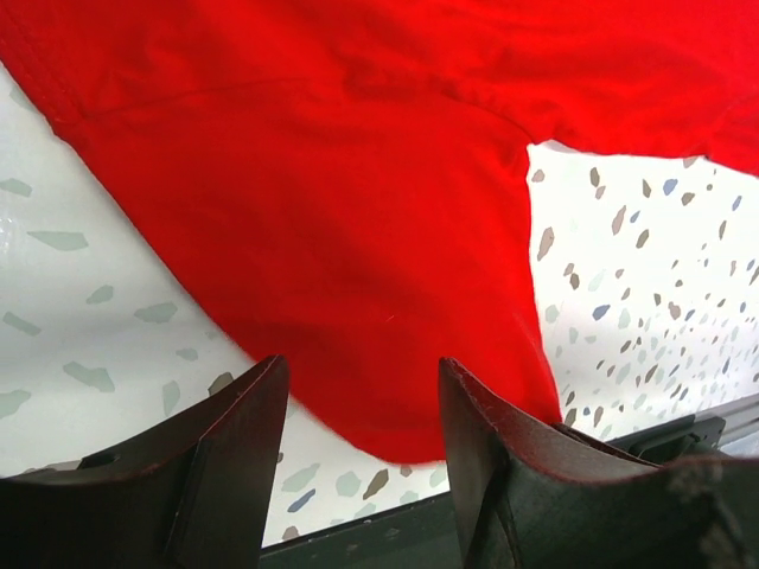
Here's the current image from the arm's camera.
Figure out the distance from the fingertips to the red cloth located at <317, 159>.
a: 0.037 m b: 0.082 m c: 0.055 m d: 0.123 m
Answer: b
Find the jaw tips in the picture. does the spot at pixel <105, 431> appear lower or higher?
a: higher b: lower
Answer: b
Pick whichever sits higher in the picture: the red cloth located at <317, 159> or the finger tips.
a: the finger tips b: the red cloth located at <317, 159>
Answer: b
